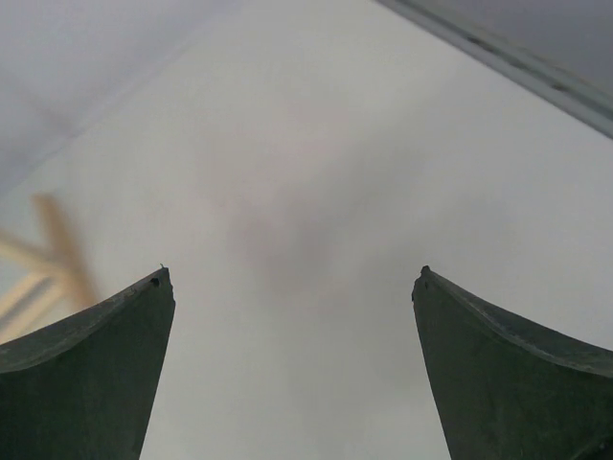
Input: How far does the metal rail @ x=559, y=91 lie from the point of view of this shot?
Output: 30.2cm
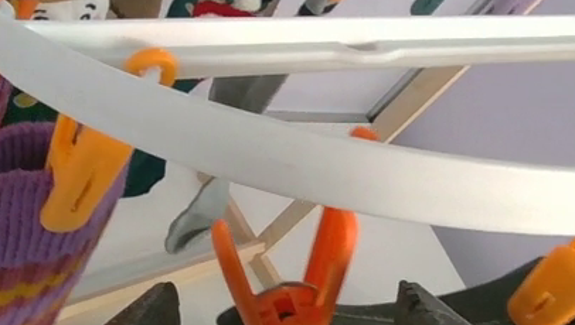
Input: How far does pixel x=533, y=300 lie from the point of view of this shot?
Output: 17.8cm
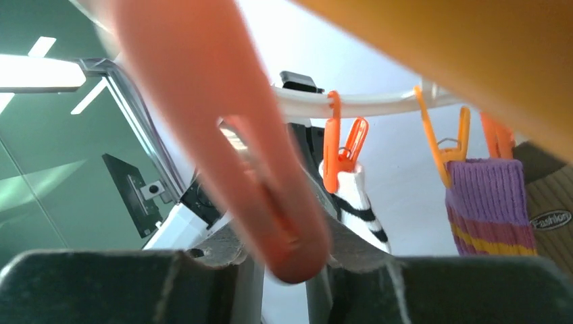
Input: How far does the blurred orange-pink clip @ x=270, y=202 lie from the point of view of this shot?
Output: 6.8cm
